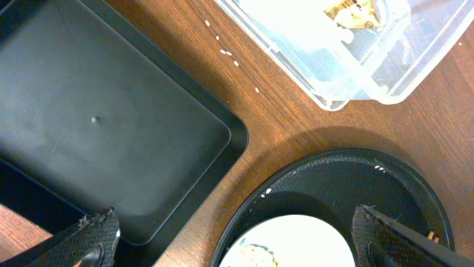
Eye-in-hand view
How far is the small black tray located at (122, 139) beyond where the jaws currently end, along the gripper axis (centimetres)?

About 15.3cm, forward only.

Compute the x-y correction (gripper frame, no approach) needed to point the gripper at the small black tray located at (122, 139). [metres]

Shift 0.121m to the left and 0.045m down.

